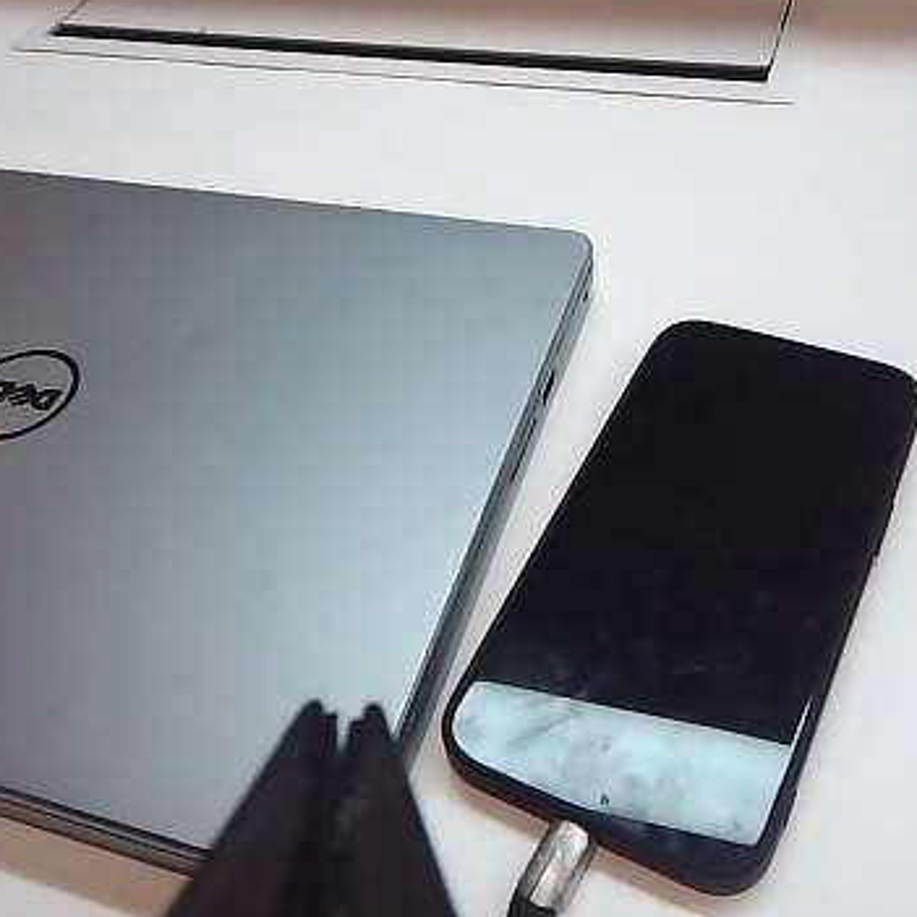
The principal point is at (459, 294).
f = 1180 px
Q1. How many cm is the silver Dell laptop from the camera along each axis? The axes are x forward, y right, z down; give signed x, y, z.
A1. (34.5, -9.1, 5.2)

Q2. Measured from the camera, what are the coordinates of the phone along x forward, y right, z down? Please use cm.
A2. (28.3, 4.3, 9.6)

